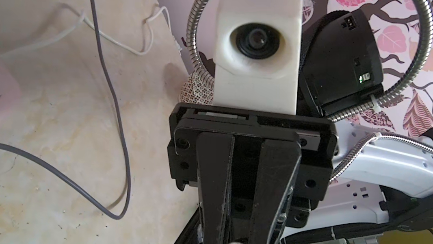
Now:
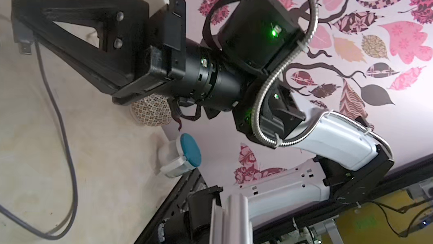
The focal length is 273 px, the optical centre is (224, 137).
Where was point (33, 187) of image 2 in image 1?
[87, 188]
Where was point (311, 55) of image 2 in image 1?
[380, 58]
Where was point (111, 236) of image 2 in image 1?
[154, 236]
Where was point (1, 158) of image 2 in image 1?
[59, 159]
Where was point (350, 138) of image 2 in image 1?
moved
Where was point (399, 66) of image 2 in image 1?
out of view
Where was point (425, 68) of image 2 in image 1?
out of view
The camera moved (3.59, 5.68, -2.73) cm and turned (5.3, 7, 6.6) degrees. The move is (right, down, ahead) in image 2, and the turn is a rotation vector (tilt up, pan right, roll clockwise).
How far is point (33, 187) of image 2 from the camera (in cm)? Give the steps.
Same point in image 1: (87, 188)
Lens distortion: small
Without the rotation = (87, 188) rotated by (-5.3, -7, -6.6) degrees = (47, 239)
Disparity in y = 239 - 187 = 52 px
Pixels from centre = 239 - 137 = 102 px
Depth = (focal length · move down - pixels from centre · move ahead) / disparity = (273 · 5.68 - 102 · (-2.73)) / 52 = (1550.64 - (-278.46)) / 52 = 1829.1 / 52 = 35.2 cm
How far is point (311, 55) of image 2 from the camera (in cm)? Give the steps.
Same point in image 1: (380, 58)
Lens distortion: small, but non-square pixels can throw off triangulation
Estimated depth ≈ 73.4 cm
